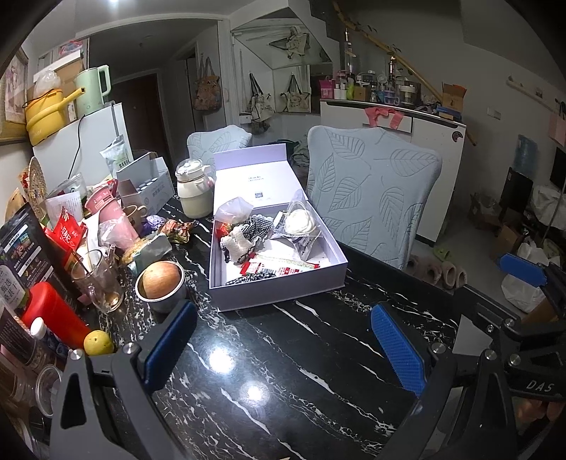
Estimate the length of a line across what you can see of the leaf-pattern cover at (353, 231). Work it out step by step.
True size ≈ 8.4 cm
Edges: (342, 229), (368, 234)
Size in pixels = √((368 - 342)² + (234 - 229)²) = 26 px
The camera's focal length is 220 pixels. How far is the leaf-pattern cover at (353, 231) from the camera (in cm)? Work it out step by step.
Distance = focal length · true size / size in pixels = 220 · 8.4 / 26 = 71.1 cm
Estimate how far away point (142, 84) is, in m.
2.358
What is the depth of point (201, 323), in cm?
32.1
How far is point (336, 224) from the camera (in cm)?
69.3
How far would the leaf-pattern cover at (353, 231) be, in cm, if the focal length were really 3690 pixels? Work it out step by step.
Distance = focal length · true size / size in pixels = 3690 · 8.4 / 26 = 1192.2 cm
